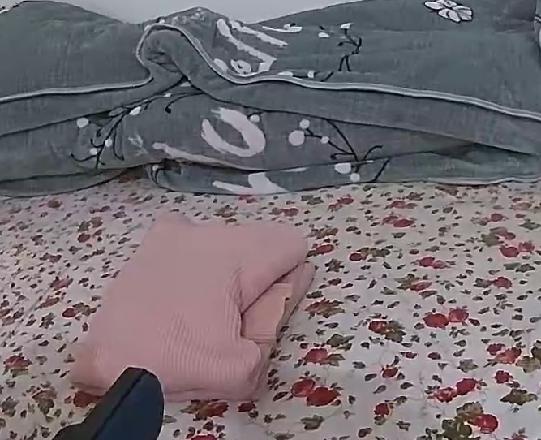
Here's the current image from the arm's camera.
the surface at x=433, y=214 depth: 609 mm
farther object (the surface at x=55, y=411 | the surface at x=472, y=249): The surface at x=472, y=249
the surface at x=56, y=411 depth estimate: 409 mm
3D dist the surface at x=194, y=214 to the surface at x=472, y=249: 382 mm
